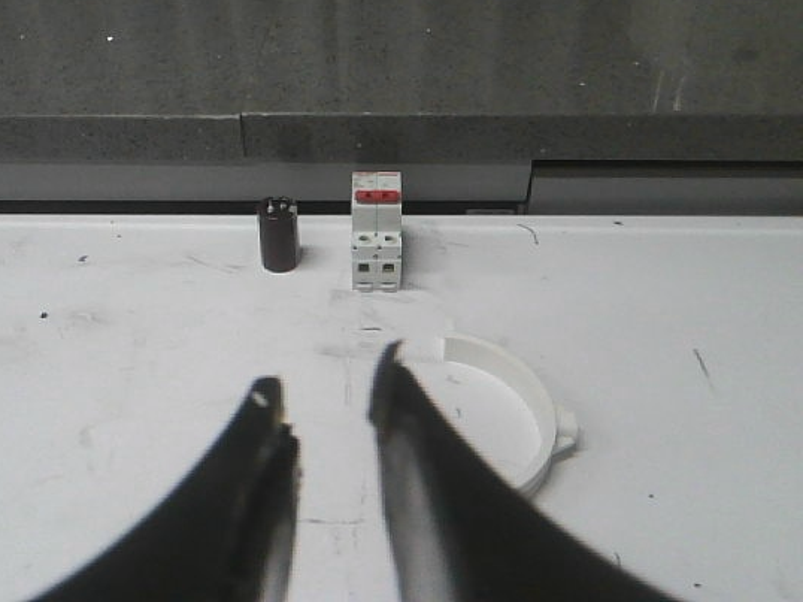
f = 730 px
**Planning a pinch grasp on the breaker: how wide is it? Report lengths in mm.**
Approximately 34 millimeters

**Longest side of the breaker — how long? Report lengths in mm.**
Approximately 84 millimeters

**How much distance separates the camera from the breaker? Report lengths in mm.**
Approximately 509 millimeters

